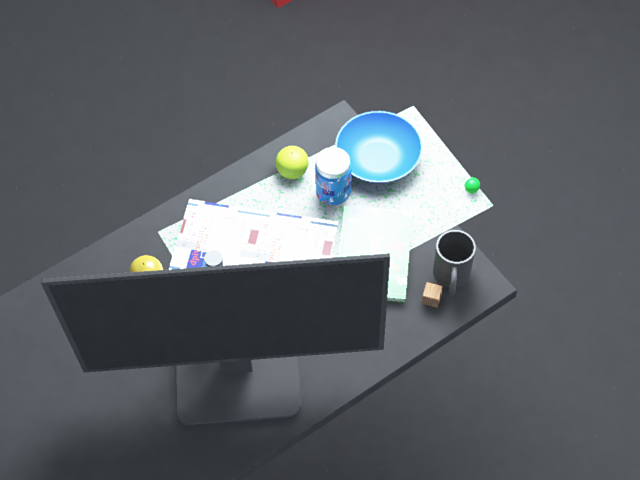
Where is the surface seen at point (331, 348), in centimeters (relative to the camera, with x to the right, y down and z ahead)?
(2.0, 18.6, 191.3)

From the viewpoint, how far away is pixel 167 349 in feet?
6.129

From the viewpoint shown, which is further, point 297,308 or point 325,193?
point 325,193

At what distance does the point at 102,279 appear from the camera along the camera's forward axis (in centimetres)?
165.2

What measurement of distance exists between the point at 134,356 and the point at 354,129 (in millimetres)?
674

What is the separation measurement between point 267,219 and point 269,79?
50.90 inches

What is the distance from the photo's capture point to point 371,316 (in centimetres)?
182.1

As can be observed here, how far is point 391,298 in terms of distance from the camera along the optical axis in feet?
6.776

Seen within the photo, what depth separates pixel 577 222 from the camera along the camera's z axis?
10.182ft

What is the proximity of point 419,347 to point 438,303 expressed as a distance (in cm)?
9.1

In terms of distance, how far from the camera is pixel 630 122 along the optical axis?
10.750ft

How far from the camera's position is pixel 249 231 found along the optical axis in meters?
2.156

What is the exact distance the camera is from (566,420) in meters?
2.805

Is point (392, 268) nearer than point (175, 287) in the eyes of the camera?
No

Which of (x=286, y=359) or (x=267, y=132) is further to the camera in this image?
(x=267, y=132)

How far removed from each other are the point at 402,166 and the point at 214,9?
59.84 inches

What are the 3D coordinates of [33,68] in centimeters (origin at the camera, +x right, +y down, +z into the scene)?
(-87.6, -52.4, 341.9)
